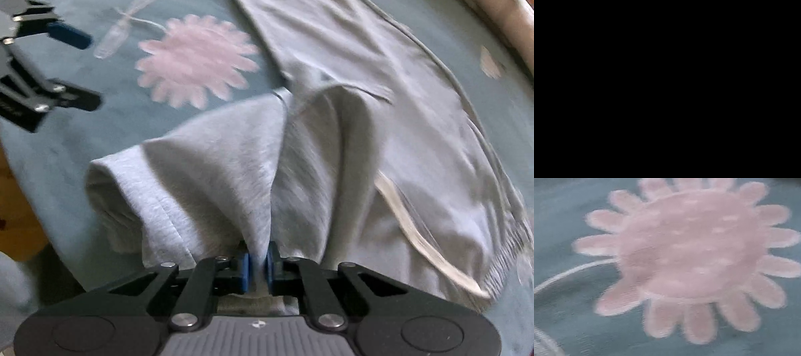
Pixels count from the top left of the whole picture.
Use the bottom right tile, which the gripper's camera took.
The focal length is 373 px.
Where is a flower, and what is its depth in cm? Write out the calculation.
Location: (688, 251)
Endpoints: (619, 275), (792, 229)
Span in the image = sqrt((792 - 619)^2 + (275 - 229)^2) = 179 px
Physical span ≈ 11.6 cm
Distance from the camera = focal length * physical span / span in the image = 373 * 11.6 / 179 = 24.2 cm
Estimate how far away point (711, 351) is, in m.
0.205
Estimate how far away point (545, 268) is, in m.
0.221
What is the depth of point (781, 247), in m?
0.237
